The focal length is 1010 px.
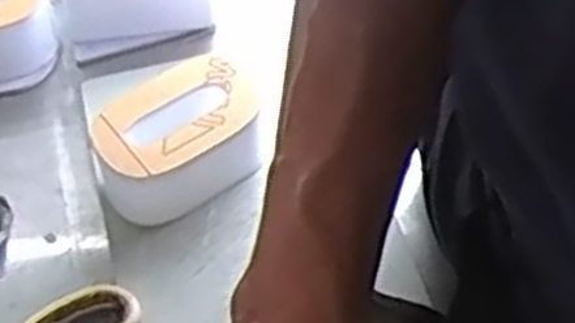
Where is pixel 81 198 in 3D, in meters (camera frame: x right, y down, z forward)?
(-0.105, 0.019, 0.510)

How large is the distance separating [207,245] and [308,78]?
150 millimetres

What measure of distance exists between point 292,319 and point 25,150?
23.3 centimetres

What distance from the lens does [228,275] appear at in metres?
0.480

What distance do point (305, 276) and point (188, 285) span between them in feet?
0.430

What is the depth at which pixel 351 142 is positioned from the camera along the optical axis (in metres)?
0.356

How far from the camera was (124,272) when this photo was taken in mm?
479

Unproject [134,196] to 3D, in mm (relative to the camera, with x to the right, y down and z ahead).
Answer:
(-76, 17, 501)

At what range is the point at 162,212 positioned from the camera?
1.633 feet

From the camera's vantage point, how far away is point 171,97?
0.492 metres

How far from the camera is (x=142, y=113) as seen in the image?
486 mm

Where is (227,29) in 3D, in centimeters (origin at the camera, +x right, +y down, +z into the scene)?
(-3.5, -7.7, 58.3)

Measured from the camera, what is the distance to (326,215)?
0.356 meters

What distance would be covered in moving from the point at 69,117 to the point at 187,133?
0.323 ft

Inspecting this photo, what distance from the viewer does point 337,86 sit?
358mm

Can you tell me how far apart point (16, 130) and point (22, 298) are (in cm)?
10.9

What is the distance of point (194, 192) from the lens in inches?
19.76

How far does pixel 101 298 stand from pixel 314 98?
0.165 m
